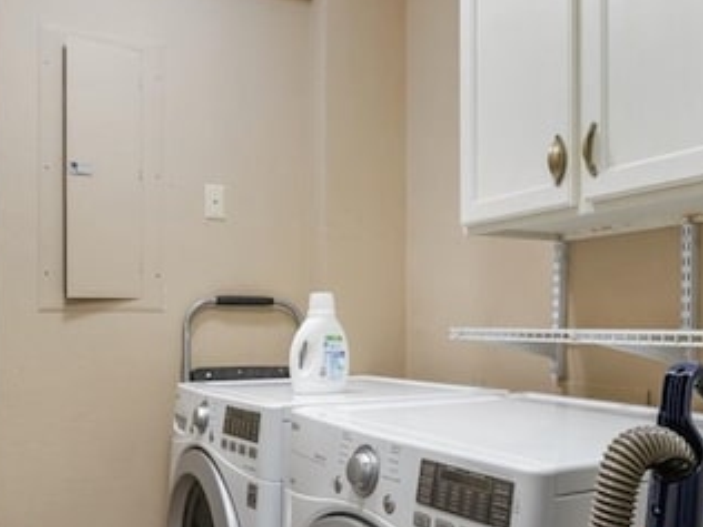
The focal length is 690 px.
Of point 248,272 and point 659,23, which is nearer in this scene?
point 659,23

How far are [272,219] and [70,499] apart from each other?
1.13 m

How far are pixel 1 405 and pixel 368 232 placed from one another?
4.38 ft

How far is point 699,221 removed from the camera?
5.10ft

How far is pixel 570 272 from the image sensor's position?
74.5 inches

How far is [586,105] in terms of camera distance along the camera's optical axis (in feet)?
4.69

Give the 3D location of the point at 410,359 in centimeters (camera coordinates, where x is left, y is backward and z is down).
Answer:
(-21, -249, 35)

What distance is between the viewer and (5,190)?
2.00 metres

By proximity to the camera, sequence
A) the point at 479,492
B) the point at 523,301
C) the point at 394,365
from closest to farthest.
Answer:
1. the point at 479,492
2. the point at 523,301
3. the point at 394,365

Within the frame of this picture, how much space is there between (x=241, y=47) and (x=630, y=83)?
1.45 m

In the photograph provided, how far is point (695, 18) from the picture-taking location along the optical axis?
48.9 inches

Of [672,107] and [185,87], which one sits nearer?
[672,107]

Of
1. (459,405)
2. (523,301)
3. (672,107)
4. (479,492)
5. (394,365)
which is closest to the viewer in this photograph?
(479,492)

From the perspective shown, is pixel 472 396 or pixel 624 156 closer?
pixel 624 156

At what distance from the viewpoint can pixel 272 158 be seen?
243 cm

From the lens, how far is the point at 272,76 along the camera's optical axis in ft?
8.09

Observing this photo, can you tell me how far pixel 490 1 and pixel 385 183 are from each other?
36.4 inches

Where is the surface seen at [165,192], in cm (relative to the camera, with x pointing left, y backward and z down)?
(61, -224, -23)

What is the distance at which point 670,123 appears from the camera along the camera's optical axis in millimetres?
1267

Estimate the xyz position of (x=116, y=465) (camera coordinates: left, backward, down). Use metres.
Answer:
(0.74, -2.06, 0.64)

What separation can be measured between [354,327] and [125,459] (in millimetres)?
895

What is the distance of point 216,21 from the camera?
2.39m

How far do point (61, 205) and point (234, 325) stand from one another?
66 cm
